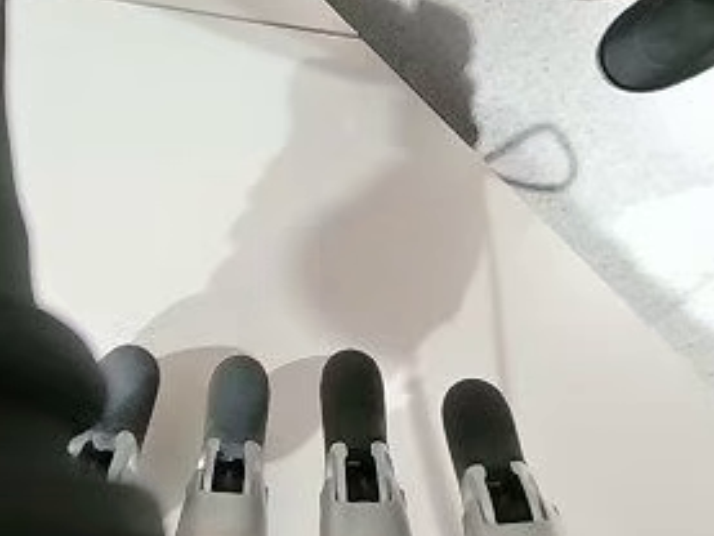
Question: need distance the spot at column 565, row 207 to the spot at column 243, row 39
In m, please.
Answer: 0.340 metres.

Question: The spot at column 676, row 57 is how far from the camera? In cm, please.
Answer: 57.0 centimetres.

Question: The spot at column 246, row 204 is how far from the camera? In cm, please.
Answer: 24.2 centimetres.

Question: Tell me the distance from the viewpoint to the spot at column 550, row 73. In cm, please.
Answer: 60.6 centimetres.

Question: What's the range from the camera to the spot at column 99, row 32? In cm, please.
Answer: 25.0 centimetres.

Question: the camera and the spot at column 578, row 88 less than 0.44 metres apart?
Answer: No.

